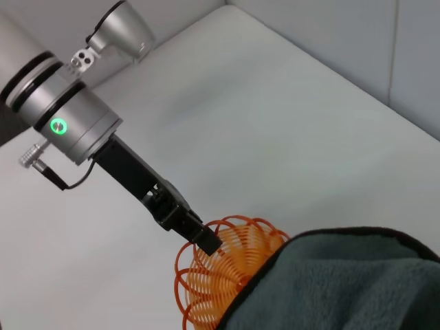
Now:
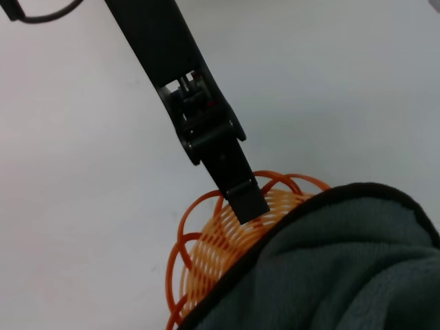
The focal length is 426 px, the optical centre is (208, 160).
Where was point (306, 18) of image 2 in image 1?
[240, 110]
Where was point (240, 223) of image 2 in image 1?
[208, 255]
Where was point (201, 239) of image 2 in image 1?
[190, 271]
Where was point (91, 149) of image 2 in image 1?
[123, 240]
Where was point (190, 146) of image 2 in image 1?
[162, 222]
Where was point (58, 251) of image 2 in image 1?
[120, 315]
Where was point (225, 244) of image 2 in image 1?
[206, 271]
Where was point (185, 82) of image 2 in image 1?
[154, 190]
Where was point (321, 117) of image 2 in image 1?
[268, 172]
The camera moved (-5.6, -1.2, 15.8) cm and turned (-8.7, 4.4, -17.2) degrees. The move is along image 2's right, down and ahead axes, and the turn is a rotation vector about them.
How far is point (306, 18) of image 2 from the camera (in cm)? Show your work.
Match in image 1: (240, 110)
Lens distortion: small
With the camera's turn undone = (240, 110) rotated by (8.7, -4.4, 17.2) degrees = (232, 51)
Parallax in x = 232 − 306 = -74 px
Pixels from centre = 232 − 208 = 24 px
Depth = (focal length × move right − pixels from centre × move ahead) / parallax = (426 × (-5.6) − 24 × 15.8) / (-74) = (-2385.6 − 379.2) / (-74) = -2764.8 / (-74) = 37.4 cm
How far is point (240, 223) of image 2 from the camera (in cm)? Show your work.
Match in image 1: (208, 255)
Lens distortion: small
With the camera's turn undone = (208, 255) rotated by (8.7, -4.4, 17.2) degrees = (158, 181)
Parallax in x = 158 − 240 = -82 px
Pixels from centre = 158 − 208 = -50 px
Depth = (focal length × move right − pixels from centre × move ahead) / parallax = (426 × (-5.6) − (-50) × 15.8) / (-82) = (-2385.6 − (-790)) / (-82) = -1595.6 / (-82) = 19.5 cm
